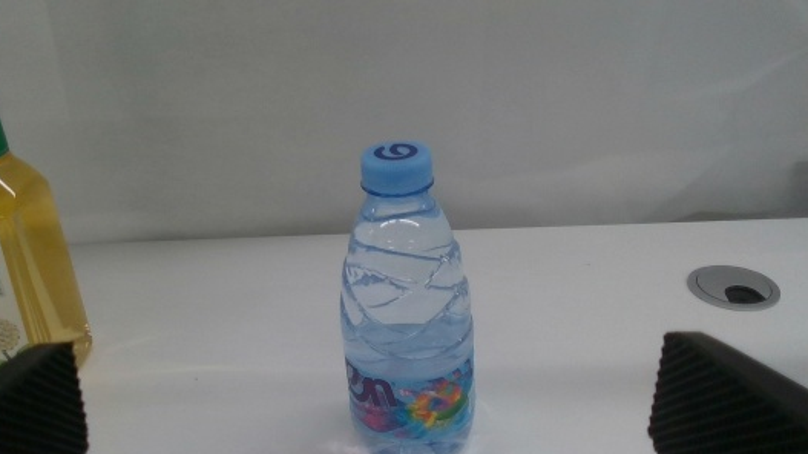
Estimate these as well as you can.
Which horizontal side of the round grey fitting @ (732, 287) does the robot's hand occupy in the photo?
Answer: left
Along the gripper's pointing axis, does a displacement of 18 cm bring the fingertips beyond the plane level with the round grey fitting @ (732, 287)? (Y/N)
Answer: N
